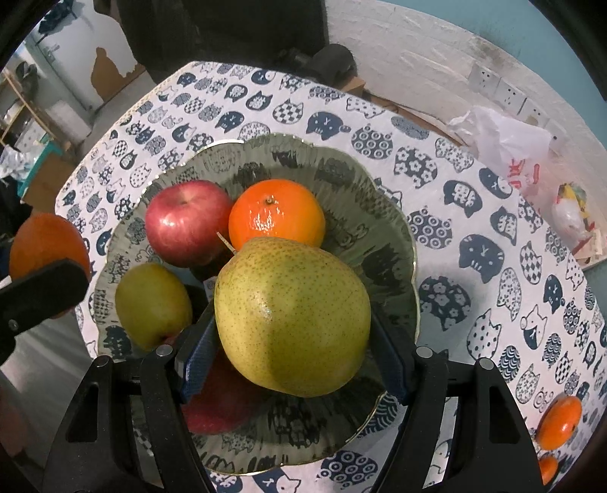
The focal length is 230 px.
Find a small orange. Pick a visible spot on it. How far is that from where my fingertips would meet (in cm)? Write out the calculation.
Where the fingertips would meet: at (295, 310), depth ≈ 12.9 cm
Small orange: at (272, 208), depth ≈ 14.4 cm
Forward = object depth - fingertip depth = 14.4 - 12.9 = 1.5 cm
Right of the fingertips ≈ -1.4 cm
Down from the fingertips ≈ -6.0 cm
Total distance = √(forward² + right² + down²) = √(1.5² + (-1.4)² + (-6.0)²) = 6.3 cm
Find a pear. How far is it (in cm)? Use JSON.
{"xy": [294, 310], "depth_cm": 7.7}
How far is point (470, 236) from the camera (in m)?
0.145
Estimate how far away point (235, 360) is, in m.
0.082
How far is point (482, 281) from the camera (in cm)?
12.6
